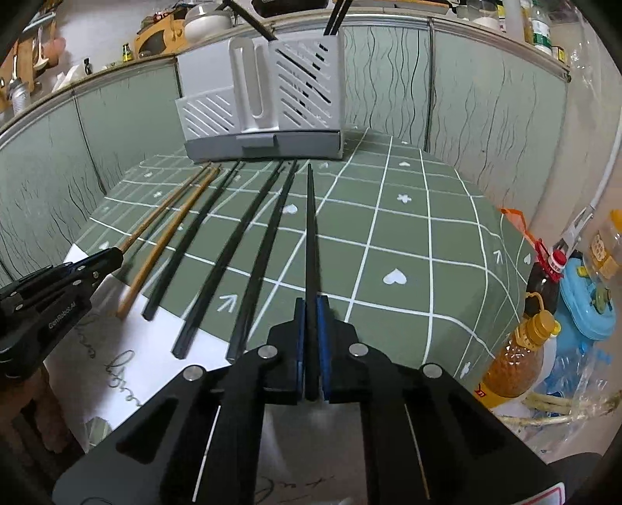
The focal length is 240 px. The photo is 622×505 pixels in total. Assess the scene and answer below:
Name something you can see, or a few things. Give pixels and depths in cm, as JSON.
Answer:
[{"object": "black chopstick", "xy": [310, 218], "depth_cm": 19.9}]

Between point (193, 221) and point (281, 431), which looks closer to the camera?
point (281, 431)

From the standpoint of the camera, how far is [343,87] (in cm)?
24.4

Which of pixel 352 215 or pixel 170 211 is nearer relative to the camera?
pixel 352 215

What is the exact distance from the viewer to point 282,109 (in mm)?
263

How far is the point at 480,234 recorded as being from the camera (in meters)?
0.168

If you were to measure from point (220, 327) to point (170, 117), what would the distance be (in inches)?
38.15

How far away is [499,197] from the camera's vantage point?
0.548 meters

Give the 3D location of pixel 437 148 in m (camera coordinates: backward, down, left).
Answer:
(-0.553, -0.278, -0.359)

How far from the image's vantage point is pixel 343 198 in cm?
22.2

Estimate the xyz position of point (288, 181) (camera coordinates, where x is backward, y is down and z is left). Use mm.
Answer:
(-251, -72, 22)

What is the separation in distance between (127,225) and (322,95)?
27.7cm

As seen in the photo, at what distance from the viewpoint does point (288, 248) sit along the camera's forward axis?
0.176 metres

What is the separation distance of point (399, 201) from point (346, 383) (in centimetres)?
18.5

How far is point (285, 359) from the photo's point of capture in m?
0.079

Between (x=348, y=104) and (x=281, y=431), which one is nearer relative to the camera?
(x=281, y=431)

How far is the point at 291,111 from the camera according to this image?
26.3cm

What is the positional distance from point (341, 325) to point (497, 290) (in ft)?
0.460
